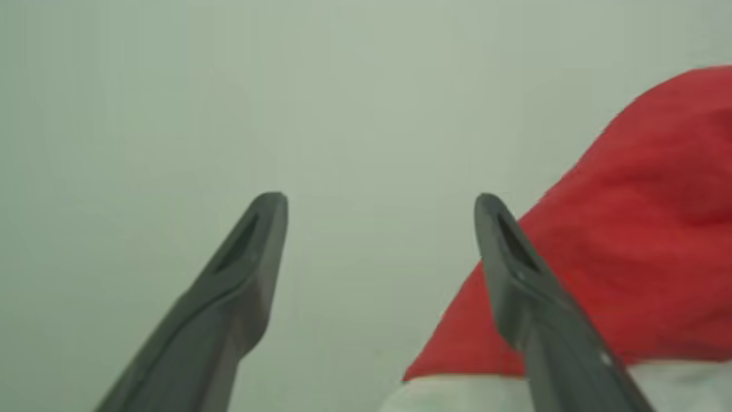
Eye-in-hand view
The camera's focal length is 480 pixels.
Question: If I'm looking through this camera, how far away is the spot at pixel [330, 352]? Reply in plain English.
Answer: The distance between the lens and the spot at pixel [330, 352] is 59.9cm.

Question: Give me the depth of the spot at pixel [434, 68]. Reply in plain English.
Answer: From the viewpoint of this photo, the spot at pixel [434, 68] is 48.1cm away.

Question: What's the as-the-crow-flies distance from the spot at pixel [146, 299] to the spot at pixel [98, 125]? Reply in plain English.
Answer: The distance separating the spot at pixel [146, 299] and the spot at pixel [98, 125] is roughly 19.8cm.

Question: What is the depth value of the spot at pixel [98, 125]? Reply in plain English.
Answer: From the lens, the spot at pixel [98, 125] is about 45.4cm away.

